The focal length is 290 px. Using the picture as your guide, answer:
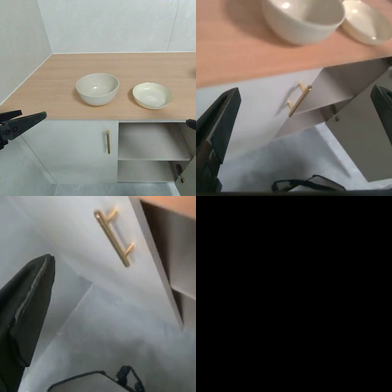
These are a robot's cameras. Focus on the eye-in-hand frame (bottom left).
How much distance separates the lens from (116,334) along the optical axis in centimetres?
103.3

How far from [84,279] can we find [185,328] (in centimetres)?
42.3

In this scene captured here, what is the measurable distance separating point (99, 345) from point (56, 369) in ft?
0.565

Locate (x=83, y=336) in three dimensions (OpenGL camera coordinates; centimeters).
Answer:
(-4.8, -15.0, -108.1)

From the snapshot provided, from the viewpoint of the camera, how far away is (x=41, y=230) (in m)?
0.792

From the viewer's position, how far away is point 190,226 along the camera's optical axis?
631mm

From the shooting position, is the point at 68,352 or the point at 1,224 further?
the point at 68,352

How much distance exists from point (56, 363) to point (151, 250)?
0.742m

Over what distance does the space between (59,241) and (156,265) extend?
1.158ft

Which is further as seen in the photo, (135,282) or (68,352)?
(68,352)

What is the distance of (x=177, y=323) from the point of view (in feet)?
2.514

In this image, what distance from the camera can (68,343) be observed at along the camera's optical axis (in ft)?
3.587

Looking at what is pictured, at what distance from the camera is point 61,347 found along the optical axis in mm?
1097

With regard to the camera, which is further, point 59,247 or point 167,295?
point 59,247

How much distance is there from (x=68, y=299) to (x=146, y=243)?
68.7 centimetres

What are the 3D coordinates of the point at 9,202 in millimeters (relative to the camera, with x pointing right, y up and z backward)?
(-204, 215, -709)

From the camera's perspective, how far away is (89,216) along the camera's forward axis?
44.9cm

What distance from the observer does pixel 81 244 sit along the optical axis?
25.30 inches

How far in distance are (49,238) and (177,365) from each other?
0.543 m

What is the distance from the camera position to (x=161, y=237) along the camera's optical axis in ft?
2.116

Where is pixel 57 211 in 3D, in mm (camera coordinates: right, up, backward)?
(-70, 149, -534)
